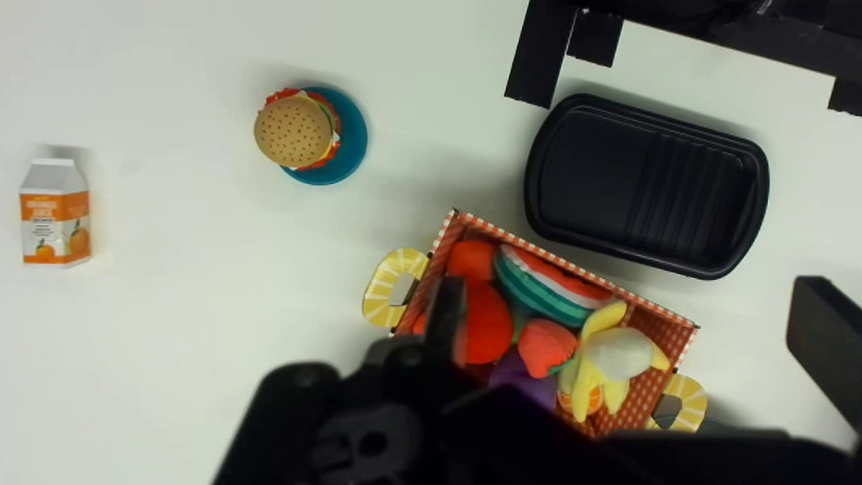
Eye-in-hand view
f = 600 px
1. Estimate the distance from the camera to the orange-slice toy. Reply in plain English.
From where the picture was taken, the orange-slice toy is about 60.0 cm away.
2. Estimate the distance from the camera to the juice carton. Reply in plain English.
From where the picture was taken, the juice carton is about 57.2 cm away.
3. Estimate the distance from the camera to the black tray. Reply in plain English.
From where the picture was taken, the black tray is about 64.4 cm away.
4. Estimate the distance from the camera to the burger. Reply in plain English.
From where the picture was taken, the burger is about 55.4 cm away.
